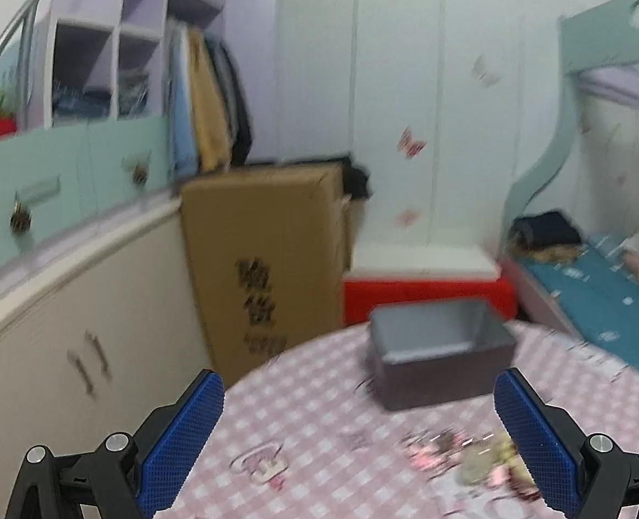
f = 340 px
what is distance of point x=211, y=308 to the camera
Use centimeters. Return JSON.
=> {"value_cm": 107.5}
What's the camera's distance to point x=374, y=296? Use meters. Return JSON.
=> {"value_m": 1.375}
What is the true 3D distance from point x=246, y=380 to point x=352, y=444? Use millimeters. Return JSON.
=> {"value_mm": 148}
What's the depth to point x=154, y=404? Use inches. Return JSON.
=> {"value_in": 31.7}
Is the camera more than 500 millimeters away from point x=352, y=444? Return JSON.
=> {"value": false}
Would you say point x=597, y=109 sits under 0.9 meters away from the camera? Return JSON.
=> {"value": false}
